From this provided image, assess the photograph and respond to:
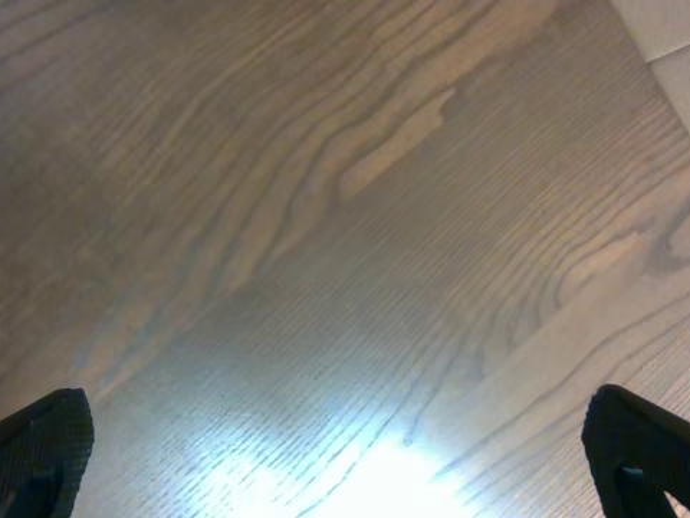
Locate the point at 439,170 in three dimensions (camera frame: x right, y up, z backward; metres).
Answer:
(0.072, 0.068, -0.358)

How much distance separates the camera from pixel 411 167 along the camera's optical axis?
353 mm

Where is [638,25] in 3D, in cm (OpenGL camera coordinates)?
(23.7, 18.8, -37.4)

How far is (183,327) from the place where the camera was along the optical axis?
1.073 feet

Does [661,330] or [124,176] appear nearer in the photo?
[124,176]

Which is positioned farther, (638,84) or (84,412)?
(638,84)

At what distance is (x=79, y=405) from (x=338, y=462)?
0.30m

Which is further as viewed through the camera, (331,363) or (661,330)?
(661,330)

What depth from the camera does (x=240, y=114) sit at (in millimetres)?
325

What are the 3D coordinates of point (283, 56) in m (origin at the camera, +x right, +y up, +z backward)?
(-0.043, 0.143, -0.329)

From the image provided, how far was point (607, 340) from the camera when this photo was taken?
397 millimetres

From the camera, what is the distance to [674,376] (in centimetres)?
41.4

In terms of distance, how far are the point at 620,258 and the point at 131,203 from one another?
1.274 ft

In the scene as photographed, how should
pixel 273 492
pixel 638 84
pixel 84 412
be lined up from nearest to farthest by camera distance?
pixel 84 412 < pixel 273 492 < pixel 638 84

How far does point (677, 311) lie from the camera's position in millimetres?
410

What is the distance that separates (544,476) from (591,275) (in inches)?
6.85

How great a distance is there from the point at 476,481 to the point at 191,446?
22.7 centimetres

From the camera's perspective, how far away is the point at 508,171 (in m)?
0.37

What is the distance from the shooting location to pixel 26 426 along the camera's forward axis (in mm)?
72

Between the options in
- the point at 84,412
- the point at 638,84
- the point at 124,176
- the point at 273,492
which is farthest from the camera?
the point at 638,84

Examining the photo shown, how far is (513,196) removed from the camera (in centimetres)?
37.1

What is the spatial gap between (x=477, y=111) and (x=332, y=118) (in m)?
0.12

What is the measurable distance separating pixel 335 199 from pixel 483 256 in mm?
127
